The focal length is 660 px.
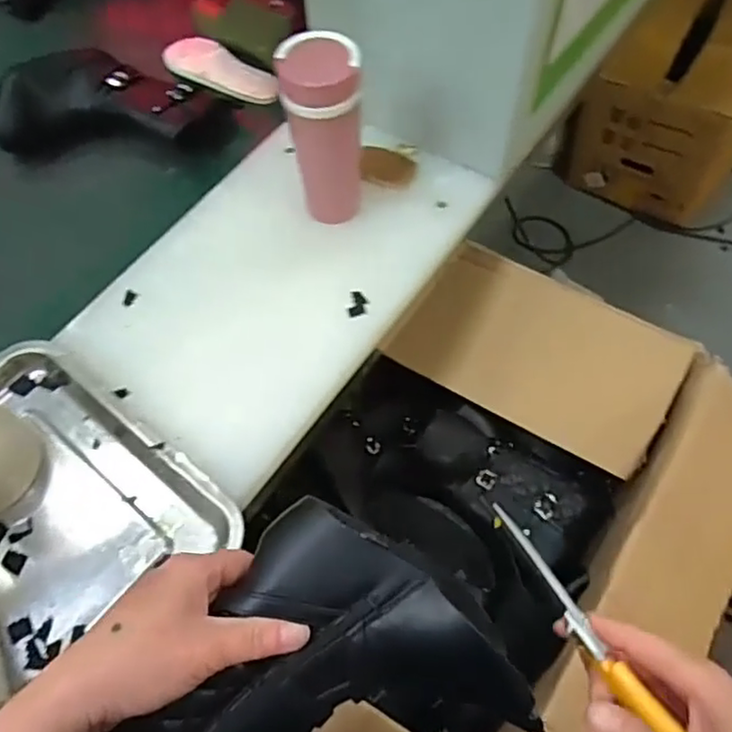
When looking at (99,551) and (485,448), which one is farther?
(485,448)

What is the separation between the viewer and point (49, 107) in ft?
2.442

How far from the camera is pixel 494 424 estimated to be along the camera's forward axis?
782 mm

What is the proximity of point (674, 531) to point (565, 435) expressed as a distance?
0.155 m

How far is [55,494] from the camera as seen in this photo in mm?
531

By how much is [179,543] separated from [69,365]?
0.192 meters

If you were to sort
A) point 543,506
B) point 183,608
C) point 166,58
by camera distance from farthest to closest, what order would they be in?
1. point 166,58
2. point 543,506
3. point 183,608

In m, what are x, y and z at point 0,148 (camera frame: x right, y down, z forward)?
(-0.433, -0.257, 0.776)

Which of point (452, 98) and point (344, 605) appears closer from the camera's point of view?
point (344, 605)

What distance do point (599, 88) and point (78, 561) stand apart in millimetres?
1431

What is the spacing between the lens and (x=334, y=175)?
1.994 feet

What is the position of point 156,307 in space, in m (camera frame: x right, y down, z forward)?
(-0.200, -0.056, 0.625)

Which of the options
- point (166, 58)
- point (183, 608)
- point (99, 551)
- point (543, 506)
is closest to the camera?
point (183, 608)

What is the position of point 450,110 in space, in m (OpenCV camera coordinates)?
(0.087, -0.261, 0.668)

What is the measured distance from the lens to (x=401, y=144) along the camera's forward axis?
2.291ft

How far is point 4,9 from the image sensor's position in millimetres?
905

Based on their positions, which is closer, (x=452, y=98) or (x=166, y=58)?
(x=452, y=98)

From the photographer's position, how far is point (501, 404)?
768 mm

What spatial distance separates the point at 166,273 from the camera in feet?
2.104

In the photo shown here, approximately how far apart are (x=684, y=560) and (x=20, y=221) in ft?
2.684

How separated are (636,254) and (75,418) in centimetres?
139.2

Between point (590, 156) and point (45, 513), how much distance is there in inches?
58.17

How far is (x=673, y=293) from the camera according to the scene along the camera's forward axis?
1525 millimetres
